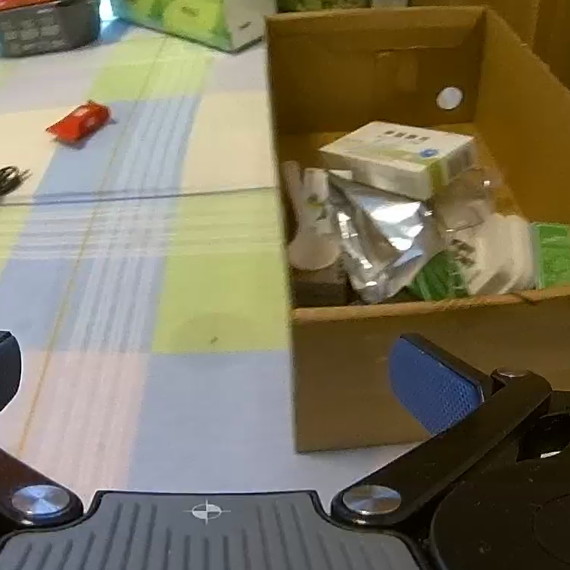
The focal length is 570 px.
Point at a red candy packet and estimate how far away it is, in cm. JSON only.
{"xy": [87, 117], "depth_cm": 59.1}
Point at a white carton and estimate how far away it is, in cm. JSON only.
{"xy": [410, 161], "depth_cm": 40.6}
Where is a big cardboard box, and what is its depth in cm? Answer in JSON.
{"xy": [343, 69], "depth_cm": 49.7}
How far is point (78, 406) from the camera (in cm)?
34.8
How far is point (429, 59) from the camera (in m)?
0.48
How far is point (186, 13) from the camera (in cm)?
71.3
